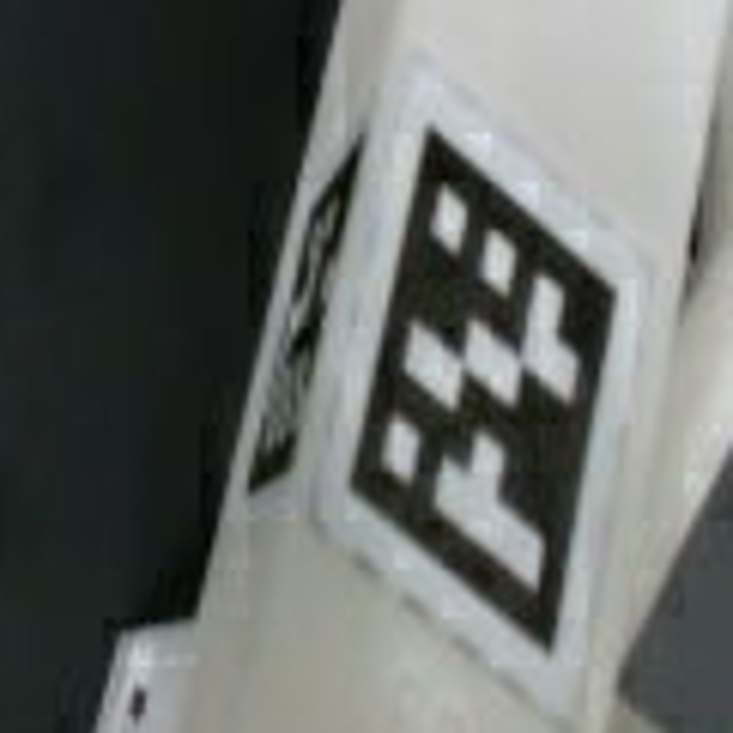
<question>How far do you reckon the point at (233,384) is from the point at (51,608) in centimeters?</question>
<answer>Best guess: 3.9cm.</answer>
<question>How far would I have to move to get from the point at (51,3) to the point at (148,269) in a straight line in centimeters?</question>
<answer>2.9cm</answer>
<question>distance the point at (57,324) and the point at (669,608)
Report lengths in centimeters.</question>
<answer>11.3cm</answer>
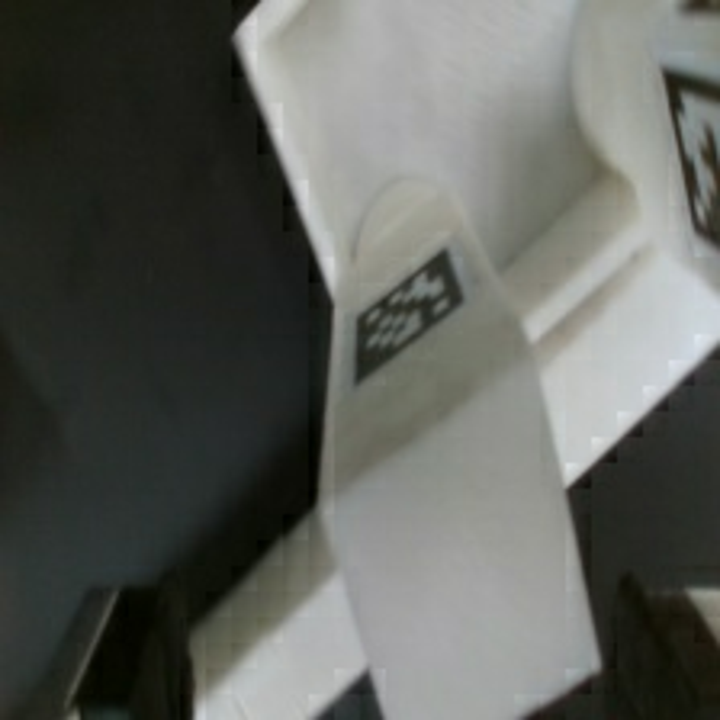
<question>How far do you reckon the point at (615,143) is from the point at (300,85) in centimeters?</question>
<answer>Best guess: 8.3cm.</answer>
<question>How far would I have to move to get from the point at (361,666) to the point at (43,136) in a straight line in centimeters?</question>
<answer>12.5cm</answer>
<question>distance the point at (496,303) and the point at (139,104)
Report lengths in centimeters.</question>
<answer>11.3cm</answer>
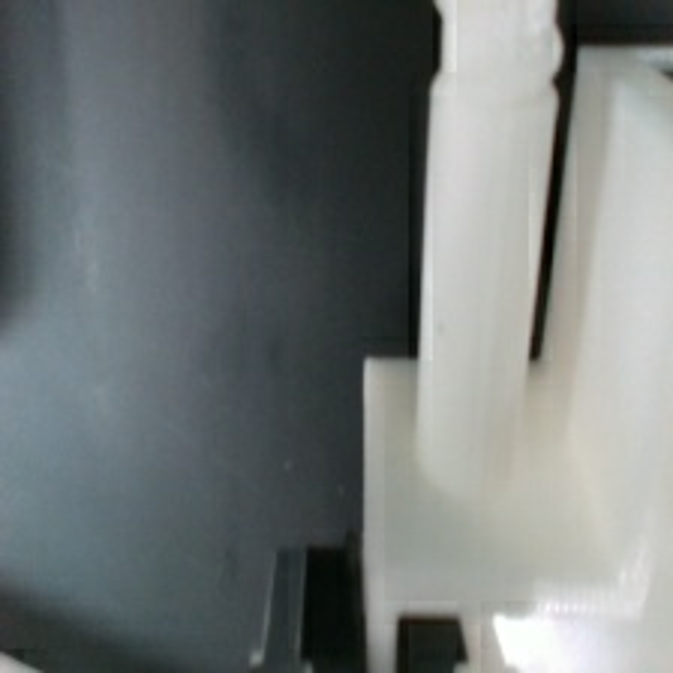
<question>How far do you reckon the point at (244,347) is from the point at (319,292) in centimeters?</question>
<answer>Best guess: 1.8cm.</answer>
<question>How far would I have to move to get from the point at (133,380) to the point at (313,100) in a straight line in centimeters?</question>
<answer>5.5cm</answer>
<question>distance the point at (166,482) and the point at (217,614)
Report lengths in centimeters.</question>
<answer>2.5cm</answer>
